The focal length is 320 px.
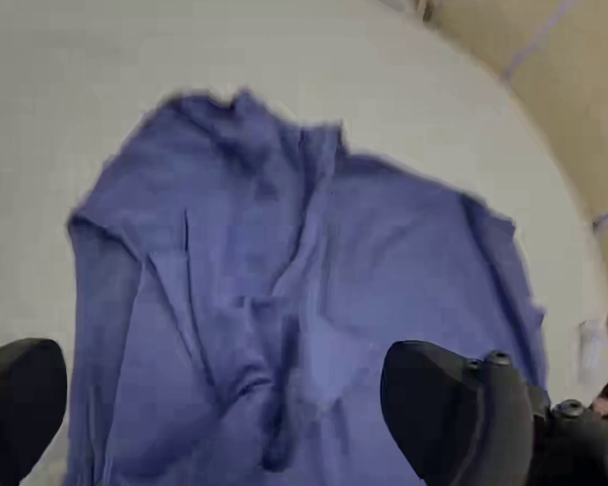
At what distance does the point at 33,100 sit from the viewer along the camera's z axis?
0.186 meters

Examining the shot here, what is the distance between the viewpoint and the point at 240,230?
24.3cm

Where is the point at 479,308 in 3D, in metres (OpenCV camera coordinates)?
(0.204, 0.080, 0.334)

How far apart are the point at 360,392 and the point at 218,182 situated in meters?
0.204

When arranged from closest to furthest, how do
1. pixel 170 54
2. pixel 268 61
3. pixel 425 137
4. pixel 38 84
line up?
pixel 38 84
pixel 170 54
pixel 268 61
pixel 425 137

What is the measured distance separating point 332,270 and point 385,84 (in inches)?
14.16

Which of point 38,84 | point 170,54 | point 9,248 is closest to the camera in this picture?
point 9,248

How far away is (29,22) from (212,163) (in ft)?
1.008

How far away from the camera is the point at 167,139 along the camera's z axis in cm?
24.5

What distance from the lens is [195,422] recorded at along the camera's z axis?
0.568 ft

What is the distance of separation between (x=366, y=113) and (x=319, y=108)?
0.078 m

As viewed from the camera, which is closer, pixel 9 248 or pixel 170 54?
pixel 9 248

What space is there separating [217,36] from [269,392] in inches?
15.64

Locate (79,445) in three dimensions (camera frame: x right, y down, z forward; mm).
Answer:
(-121, 131, 133)

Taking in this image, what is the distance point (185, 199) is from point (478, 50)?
2.285 metres

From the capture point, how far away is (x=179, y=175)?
23.9 cm

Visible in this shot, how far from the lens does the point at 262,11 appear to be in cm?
41.9

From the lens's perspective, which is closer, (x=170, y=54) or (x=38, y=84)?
(x=38, y=84)

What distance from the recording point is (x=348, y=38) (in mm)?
504

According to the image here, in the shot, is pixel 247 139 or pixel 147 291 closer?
pixel 147 291

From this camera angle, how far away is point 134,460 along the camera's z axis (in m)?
0.144

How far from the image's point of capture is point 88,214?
0.187m

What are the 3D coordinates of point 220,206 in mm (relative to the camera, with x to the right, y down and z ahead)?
(-66, -29, 244)
